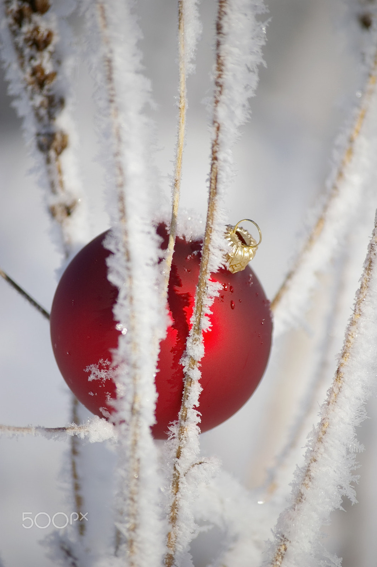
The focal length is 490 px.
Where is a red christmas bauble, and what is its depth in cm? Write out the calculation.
Location: (220, 343)
Edge pixels: (50, 320), (268, 350)
Apparent span = sqrt((268 - 50)^2 + (350 - 320)^2) = 220 px
True span ≈ 5.9 cm
Distance from the camera = focal length * true span / apparent span = 490 * 5.9 / 220 = 13.1 cm
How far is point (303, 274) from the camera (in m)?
0.183
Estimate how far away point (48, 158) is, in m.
0.172
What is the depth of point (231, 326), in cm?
13.1
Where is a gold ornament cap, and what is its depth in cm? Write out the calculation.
Location: (240, 246)
Edge pixels: (235, 273), (246, 218)
Apparent span = sqrt((246 - 235)^2 + (273 - 218)^2) = 56 px
True span ≈ 1.5 cm
Distance from the camera = focal length * true span / apparent span = 490 * 1.5 / 56 = 13.1 cm
